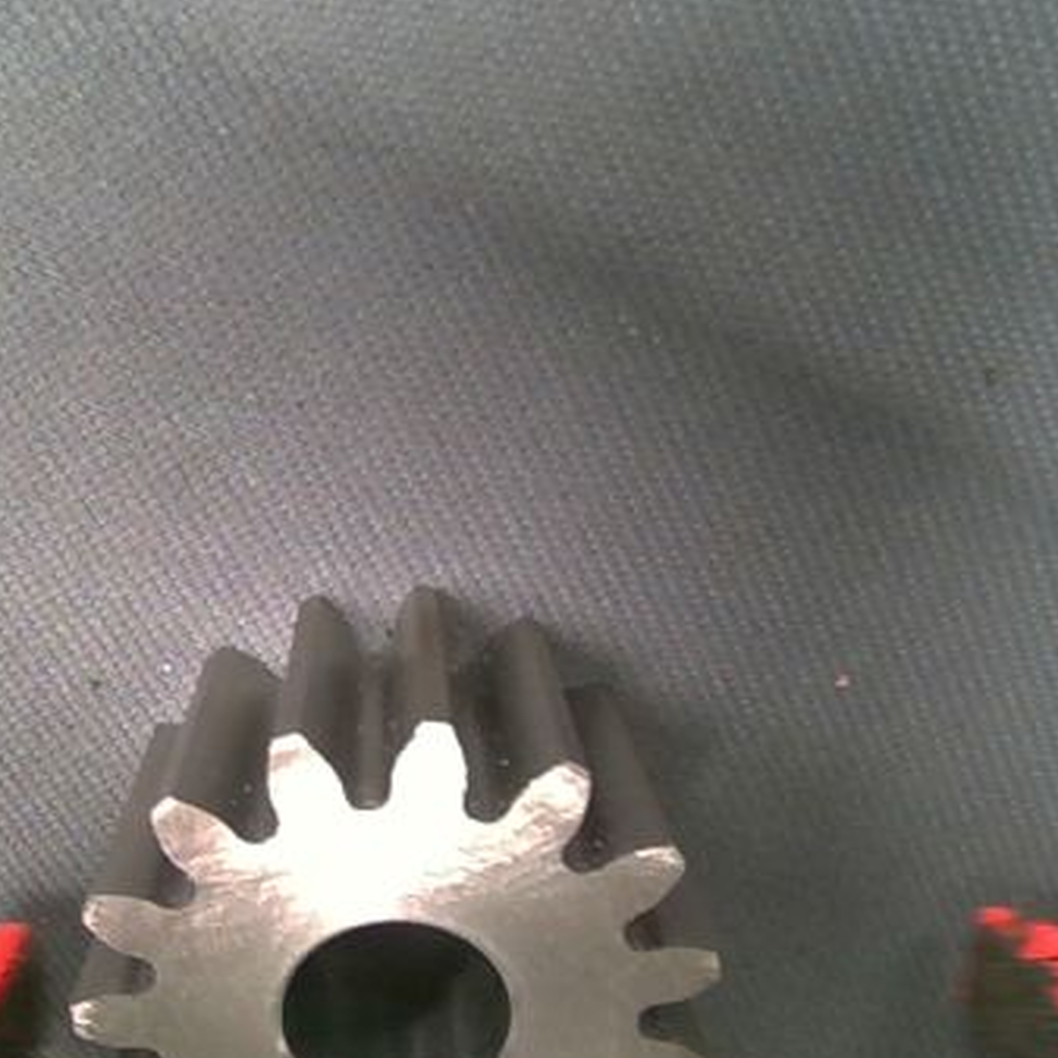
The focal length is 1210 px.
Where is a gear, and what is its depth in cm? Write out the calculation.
Pixel: (387, 877)
Endpoints: (114, 1047), (657, 817)
Span in pixels = √((657 − 114)² + (1047 − 817)²) = 590 px
Actual span ≈ 3.8 cm
Depth = focal length × actual span / span in pixels = 1210 × 3.8 / 590 = 7.8 cm
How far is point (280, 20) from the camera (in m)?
0.079
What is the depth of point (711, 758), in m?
0.099
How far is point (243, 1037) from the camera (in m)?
0.079
